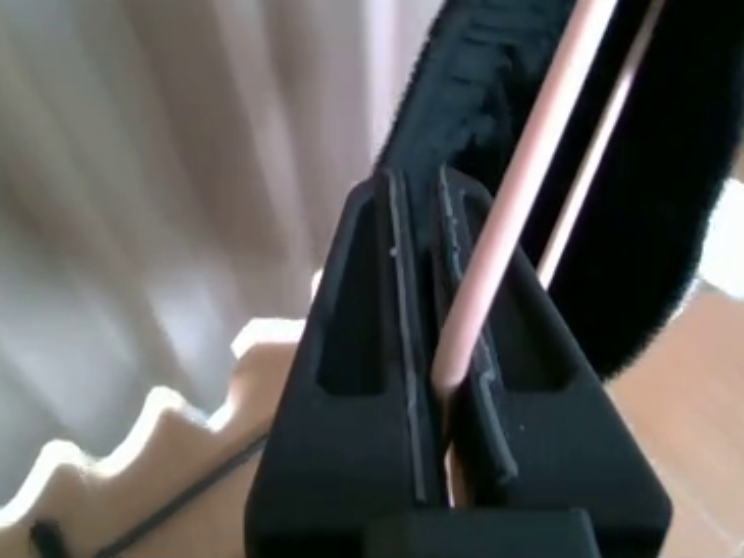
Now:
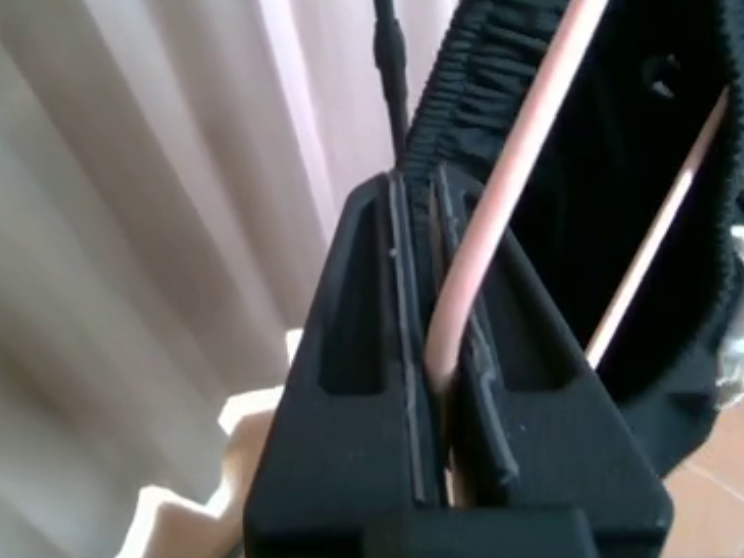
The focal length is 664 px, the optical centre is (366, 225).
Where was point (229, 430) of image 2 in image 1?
[240, 354]
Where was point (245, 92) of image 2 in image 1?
[329, 34]
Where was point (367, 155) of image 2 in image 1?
hidden
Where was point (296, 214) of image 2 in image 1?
[353, 162]
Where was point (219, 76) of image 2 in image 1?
[307, 13]
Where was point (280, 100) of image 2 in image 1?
[362, 48]
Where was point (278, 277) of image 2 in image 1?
[322, 219]
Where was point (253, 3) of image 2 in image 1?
out of view
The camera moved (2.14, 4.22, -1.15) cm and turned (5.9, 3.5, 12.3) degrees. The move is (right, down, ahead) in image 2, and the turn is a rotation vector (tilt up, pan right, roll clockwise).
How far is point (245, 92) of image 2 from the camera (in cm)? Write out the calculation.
Match in image 1: (329, 34)
Lens distortion: small
Corrected for the turn = (329, 34) rotated by (-5.9, -3.5, -12.3) degrees = (258, 121)
Shift in y = 121 - 92 = 29 px
Pixels from centre = 121 - 225 = -104 px
Depth = (focal length * move down - pixels from centre * move ahead) / shift = (664 * 4.22 - (-104) * (-1.15)) / 29 = (2802.08 - 119.6) / 29 = 2682.48 / 29 = 92.5 cm
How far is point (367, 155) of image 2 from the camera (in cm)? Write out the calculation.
Match in image 1: hidden, so can't triangulate
Depth ≈ 117.7 cm
